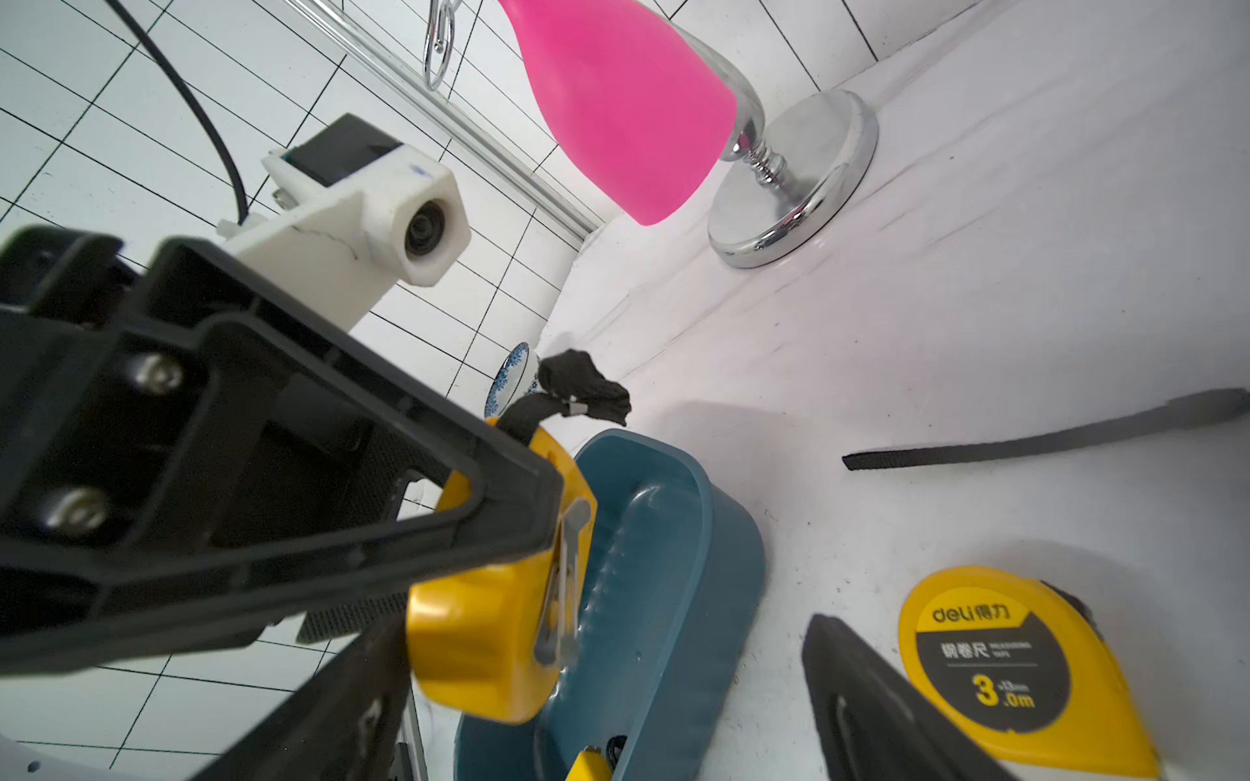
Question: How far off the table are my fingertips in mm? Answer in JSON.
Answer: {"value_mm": 159}

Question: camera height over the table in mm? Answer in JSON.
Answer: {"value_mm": 226}

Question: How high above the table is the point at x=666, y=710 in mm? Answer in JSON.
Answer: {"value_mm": 54}

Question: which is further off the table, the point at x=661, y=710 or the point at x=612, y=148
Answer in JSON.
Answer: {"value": "point at x=612, y=148"}

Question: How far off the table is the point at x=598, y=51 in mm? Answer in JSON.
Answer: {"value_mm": 201}

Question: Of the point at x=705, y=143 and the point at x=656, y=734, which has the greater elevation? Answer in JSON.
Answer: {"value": "point at x=705, y=143"}

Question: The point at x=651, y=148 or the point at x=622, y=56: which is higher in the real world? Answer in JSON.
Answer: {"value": "point at x=622, y=56"}

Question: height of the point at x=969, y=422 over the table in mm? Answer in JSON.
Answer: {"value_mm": 0}

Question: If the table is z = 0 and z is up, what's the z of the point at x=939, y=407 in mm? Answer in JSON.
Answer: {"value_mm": 0}

